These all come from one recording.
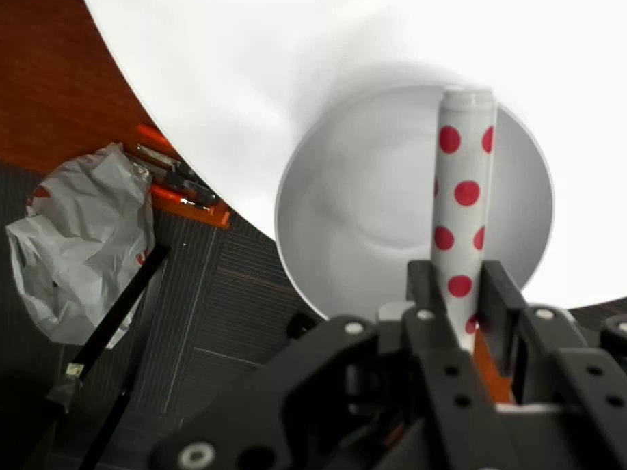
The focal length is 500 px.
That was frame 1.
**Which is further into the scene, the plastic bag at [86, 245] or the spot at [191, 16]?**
plastic bag at [86, 245]

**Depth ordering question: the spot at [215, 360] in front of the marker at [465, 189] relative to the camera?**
no

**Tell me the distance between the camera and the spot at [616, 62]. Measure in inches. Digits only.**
12.5

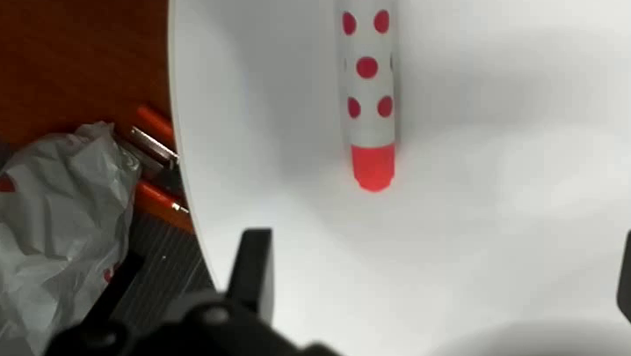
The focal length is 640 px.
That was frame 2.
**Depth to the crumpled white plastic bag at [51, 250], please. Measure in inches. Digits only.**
35.0

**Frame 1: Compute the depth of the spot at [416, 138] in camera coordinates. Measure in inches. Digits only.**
13.4

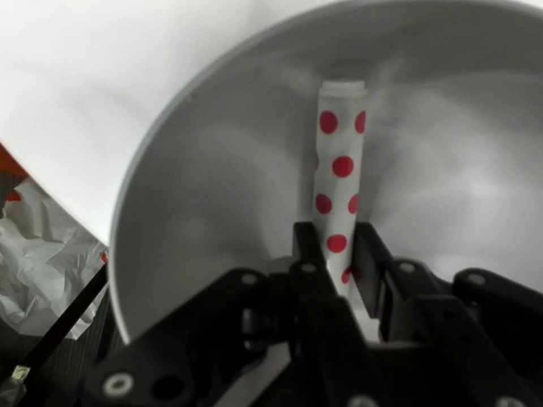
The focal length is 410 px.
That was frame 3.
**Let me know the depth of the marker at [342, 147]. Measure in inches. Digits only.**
5.7

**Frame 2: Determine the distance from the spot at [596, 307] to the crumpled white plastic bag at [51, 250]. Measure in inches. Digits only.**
30.7

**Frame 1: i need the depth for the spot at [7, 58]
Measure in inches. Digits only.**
41.7

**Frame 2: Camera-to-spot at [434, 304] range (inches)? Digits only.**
11.1

